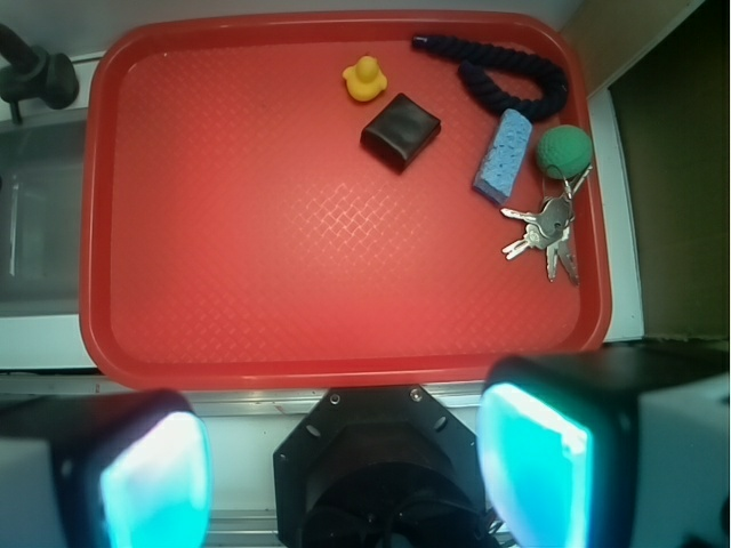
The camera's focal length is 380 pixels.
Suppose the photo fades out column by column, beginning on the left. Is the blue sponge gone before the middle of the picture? No
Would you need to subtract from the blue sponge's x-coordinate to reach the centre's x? Yes
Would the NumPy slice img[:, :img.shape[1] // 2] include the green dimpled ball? No
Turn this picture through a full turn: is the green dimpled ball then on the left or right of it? Right
